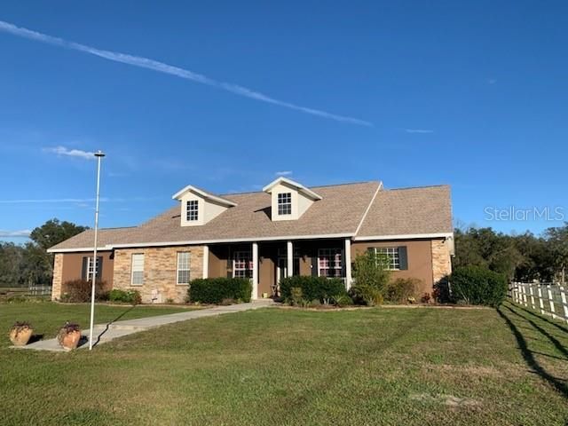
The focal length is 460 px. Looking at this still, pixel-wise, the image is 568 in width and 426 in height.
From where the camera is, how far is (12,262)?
71.1 meters

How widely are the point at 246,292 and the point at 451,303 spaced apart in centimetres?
879

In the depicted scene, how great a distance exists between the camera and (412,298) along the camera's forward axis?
19.5 metres

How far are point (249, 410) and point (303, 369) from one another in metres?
2.07

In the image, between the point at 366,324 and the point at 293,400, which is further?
the point at 366,324

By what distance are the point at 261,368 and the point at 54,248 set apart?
25306 millimetres

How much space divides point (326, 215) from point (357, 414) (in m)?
17.5

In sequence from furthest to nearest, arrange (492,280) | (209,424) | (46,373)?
(492,280) > (46,373) > (209,424)

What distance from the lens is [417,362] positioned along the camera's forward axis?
7.83 meters

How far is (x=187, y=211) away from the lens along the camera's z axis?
25.5 m

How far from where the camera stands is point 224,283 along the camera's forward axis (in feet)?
69.1

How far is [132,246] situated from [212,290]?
19.8 ft

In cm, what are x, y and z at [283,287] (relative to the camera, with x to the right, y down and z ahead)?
(-2, 313, 1956)

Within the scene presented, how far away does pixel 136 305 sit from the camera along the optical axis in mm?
21797

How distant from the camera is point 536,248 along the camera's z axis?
167 feet

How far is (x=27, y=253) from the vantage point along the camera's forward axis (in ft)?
227

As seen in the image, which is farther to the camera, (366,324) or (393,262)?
(393,262)

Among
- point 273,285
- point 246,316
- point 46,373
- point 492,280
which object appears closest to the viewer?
point 46,373

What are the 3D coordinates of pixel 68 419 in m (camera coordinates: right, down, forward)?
(-2.45, 2.35, 5.27)

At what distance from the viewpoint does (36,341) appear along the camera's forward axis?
10906mm

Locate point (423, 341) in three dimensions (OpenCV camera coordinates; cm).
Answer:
(299, 275, 993)

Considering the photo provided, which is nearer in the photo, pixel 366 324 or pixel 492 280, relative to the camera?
pixel 366 324

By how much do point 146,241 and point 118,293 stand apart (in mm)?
2932
